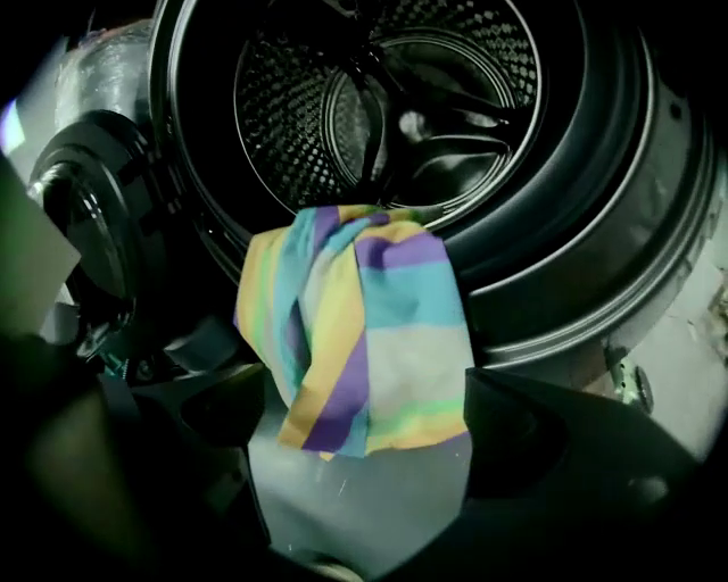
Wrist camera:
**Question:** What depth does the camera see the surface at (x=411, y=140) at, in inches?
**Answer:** 14.8 inches.

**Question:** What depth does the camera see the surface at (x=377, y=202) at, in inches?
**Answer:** 21.0 inches.

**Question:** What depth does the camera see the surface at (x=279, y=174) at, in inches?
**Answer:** 13.3 inches.

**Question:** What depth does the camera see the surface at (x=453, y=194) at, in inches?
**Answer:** 16.3 inches.

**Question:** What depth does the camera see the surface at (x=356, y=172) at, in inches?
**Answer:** 19.0 inches.

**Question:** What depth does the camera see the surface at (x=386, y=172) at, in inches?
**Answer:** 18.2 inches.

